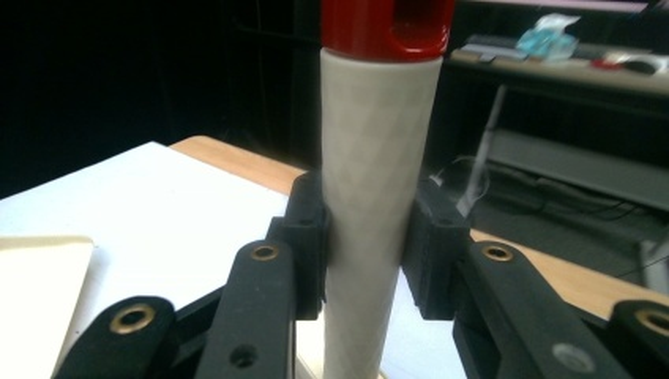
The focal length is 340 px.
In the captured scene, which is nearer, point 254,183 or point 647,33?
point 254,183

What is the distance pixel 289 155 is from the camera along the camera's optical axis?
155.9 centimetres

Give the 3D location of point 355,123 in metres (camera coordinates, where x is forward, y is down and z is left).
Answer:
(0.072, -0.014, -0.005)

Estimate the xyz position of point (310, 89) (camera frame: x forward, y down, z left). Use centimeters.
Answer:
(136.9, -40.4, 9.2)

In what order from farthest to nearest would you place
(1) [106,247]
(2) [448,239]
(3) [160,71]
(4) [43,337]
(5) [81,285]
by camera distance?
(3) [160,71] → (1) [106,247] → (5) [81,285] → (4) [43,337] → (2) [448,239]

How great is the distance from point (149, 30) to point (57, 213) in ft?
3.326

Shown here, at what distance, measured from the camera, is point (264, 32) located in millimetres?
1260

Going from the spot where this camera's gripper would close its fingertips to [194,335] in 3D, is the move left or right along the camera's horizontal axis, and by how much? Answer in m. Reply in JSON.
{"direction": "left", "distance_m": 0.036}

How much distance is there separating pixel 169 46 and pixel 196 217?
1.113 meters

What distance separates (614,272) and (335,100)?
1.729 metres

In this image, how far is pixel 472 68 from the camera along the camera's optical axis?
3.175ft

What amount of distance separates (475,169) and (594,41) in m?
0.710

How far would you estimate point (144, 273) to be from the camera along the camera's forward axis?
35.5 cm

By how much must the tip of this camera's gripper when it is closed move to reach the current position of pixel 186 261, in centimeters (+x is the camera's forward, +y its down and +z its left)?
(25.9, 6.9, 16.8)

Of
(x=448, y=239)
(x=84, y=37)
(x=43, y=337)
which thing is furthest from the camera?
(x=84, y=37)

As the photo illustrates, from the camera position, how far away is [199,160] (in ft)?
1.927

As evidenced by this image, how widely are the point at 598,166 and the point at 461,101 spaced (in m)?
0.587

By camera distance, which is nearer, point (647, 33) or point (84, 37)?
point (84, 37)

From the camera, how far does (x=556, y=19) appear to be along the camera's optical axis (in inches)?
39.97

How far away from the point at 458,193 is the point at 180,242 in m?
1.503

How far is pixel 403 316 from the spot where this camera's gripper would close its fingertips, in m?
0.245

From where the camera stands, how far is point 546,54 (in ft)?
3.300

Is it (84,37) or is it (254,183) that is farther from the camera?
(84,37)

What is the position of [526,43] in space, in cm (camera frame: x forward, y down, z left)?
(107.2, -46.4, -60.9)

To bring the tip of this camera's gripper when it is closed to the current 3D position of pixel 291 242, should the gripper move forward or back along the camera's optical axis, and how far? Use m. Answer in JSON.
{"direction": "back", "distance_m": 0.034}

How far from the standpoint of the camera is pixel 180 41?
1.309 m

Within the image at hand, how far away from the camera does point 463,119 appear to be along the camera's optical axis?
5.067 ft
